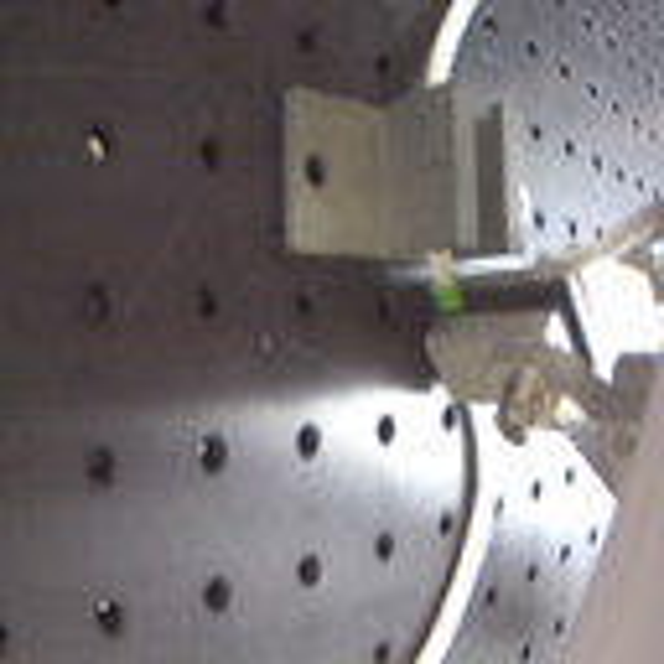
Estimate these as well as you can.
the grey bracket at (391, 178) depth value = 132 mm
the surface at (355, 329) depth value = 136 mm
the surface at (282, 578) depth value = 124 mm
